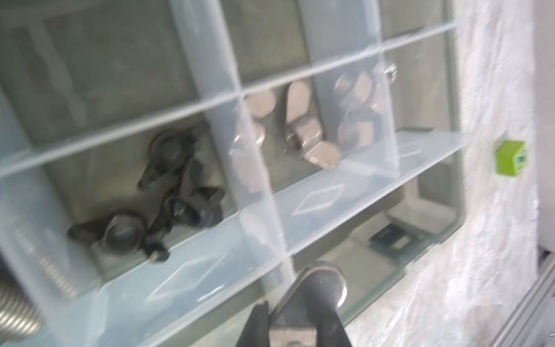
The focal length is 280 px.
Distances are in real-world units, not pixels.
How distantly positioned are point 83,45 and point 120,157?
4.7 centimetres

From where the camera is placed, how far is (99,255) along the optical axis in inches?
5.46

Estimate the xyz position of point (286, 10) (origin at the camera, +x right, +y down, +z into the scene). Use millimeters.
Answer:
(5, -88, 156)

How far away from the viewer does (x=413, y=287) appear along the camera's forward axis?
272mm

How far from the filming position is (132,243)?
0.14m

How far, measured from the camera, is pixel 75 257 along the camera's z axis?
0.413ft

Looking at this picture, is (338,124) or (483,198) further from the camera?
(483,198)

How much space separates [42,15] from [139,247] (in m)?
0.10

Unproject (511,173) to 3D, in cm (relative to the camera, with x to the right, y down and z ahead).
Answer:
(27.1, 0.0, 30.4)

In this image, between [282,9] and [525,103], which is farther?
[525,103]

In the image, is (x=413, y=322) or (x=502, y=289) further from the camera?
(x=502, y=289)

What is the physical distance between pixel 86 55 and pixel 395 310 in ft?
0.96

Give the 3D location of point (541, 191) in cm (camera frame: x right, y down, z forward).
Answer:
(43.3, 2.7, 43.0)

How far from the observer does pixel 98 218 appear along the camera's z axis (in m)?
0.14

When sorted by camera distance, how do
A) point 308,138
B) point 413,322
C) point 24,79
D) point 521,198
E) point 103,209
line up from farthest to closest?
1. point 521,198
2. point 413,322
3. point 308,138
4. point 103,209
5. point 24,79

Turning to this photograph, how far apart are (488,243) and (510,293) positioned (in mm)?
126

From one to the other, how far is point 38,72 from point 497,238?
0.46 m

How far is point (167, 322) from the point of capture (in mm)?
103

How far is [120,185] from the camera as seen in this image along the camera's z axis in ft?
0.45

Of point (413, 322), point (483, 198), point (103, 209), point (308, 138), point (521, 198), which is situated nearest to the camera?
point (103, 209)

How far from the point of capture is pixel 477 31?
9.96 inches

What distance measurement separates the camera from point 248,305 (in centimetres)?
18.5

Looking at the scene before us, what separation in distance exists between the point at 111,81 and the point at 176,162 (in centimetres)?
4.4
